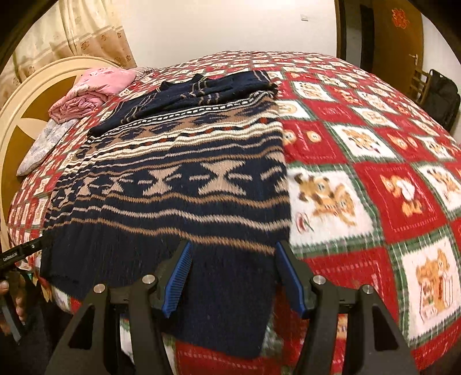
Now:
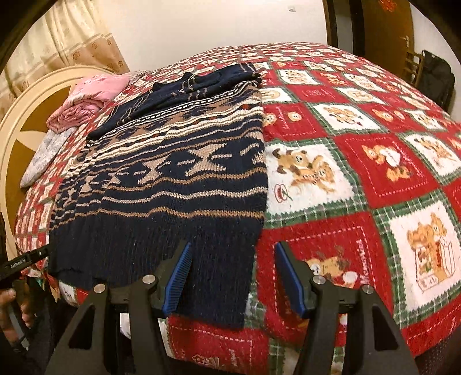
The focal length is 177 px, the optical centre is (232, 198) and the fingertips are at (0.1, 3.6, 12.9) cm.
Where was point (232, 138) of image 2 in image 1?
[251, 157]
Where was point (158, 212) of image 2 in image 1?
[168, 233]
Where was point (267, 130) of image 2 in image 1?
[287, 150]
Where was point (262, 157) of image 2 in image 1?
[286, 184]
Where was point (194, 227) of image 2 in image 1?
[209, 254]
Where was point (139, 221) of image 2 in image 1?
[145, 239]
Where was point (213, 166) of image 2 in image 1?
[232, 187]
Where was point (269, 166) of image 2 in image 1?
[290, 192]
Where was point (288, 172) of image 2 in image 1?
[310, 200]
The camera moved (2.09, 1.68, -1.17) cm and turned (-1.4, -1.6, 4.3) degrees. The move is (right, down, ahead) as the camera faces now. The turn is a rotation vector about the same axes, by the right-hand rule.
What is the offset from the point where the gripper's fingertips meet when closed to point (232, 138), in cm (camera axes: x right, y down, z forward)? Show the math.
Match in image 1: (251, 157)
Lens distortion: small
Without the rotation = (251, 157) rotated by (1.4, 1.6, -4.3) degrees = (253, 151)
Shift in x = 253 - 232 = 21 px
Pixels from centre = 253 - 232 = 21 px
Depth = (focal length * move right - pixels from centre * move ahead) / shift = (177 * 2.09 - 21 * (-1.17)) / 21 = (369.93 - (-24.57)) / 21 = 394.5 / 21 = 18.8 cm
Right of the camera: about 0.0 cm
Down from the camera: about -6.6 cm
From the fingertips = (right, down, depth) - fingertips = (0.0, -6.6, 18.8) - (0.1, 3.6, 12.9) = (-0.1, -10.2, 5.9) cm
Between the fingers? no
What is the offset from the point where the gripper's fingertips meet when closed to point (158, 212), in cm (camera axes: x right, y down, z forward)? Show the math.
Match in image 1: (168, 233)
Lens distortion: small
Without the rotation = (168, 233) rotated by (1.4, 1.6, -4.3) degrees = (176, 233)
Shift in y = 233 - 212 = 21 px
Pixels from centre = 233 - 198 = 35 px
Depth = (focal length * move down - pixels from centre * move ahead) / shift = (177 * 1.68 - 35 * (-1.17)) / 21 = (297.36 - (-40.95)) / 21 = 338.31 / 21 = 16.1 cm
Right of the camera: about -7.3 cm
Down from the camera: about 1.3 cm
From the fingertips = (right, down, depth) - fingertips = (-7.3, 1.3, 16.1) - (0.1, 3.6, 12.9) = (-7.4, -2.3, 3.2) cm
Between the fingers? no
